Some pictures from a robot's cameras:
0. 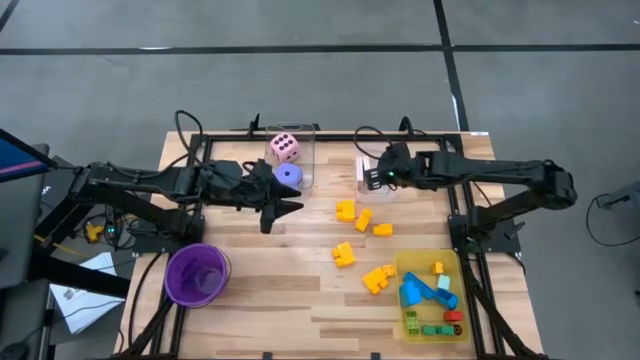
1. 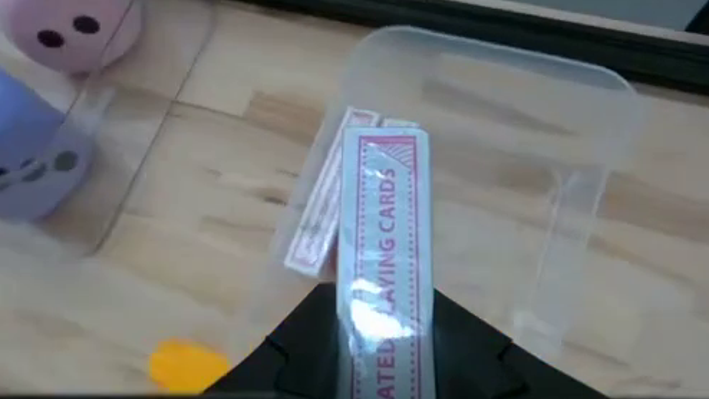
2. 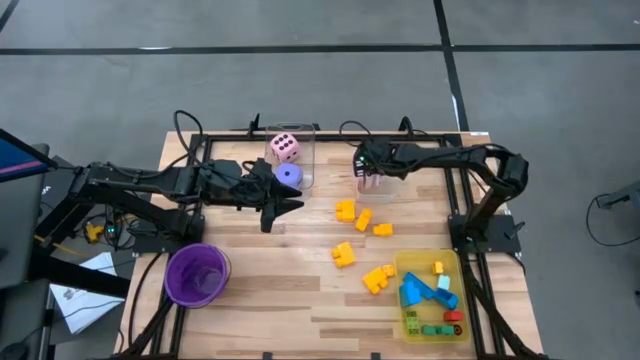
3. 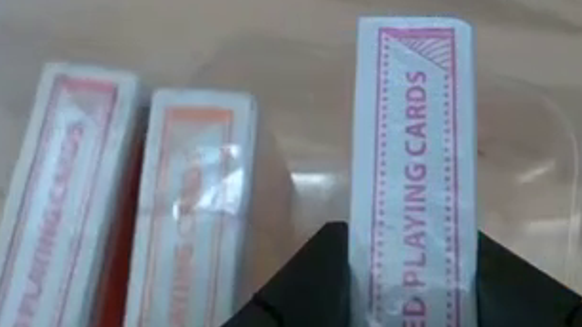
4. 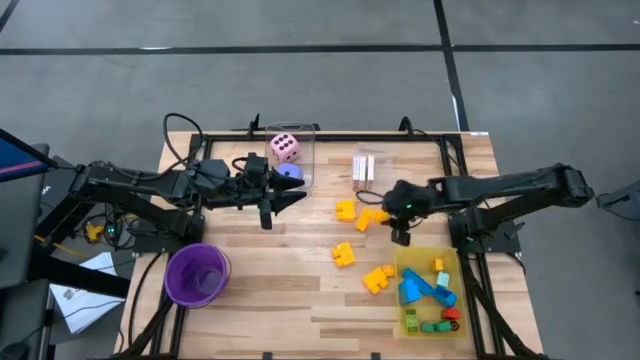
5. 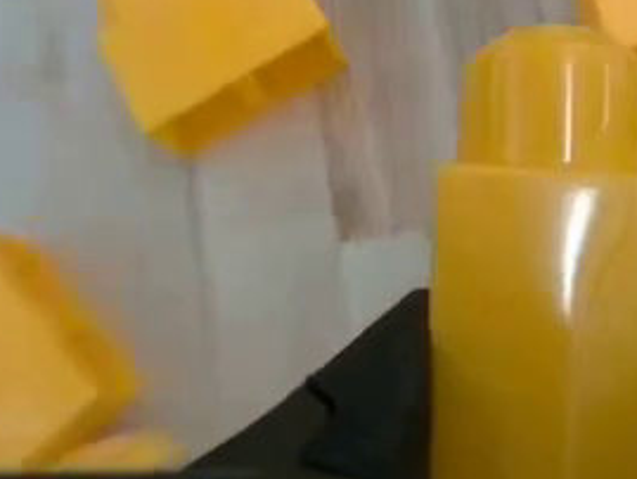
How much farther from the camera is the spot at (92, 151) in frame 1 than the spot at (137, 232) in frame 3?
228 millimeters
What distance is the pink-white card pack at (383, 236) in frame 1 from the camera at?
Roughly 93 millimeters
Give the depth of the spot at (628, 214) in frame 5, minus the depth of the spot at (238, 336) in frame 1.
-201 millimeters
